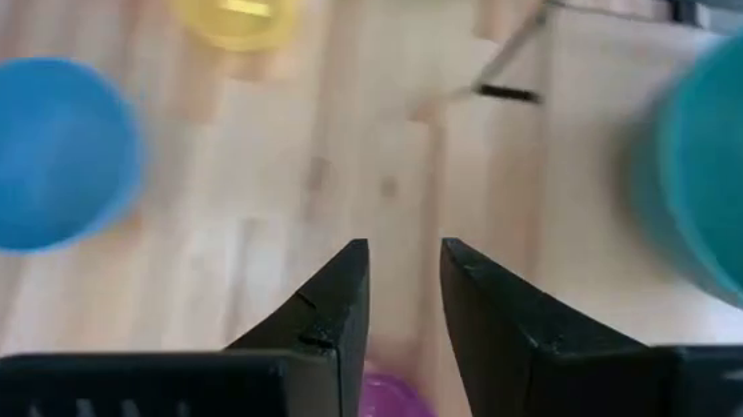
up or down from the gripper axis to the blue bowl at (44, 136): down
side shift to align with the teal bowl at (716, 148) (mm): right 203
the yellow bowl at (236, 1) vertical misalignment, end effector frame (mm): up 83
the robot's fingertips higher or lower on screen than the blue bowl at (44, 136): lower
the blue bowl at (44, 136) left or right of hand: left
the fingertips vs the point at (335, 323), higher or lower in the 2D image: higher
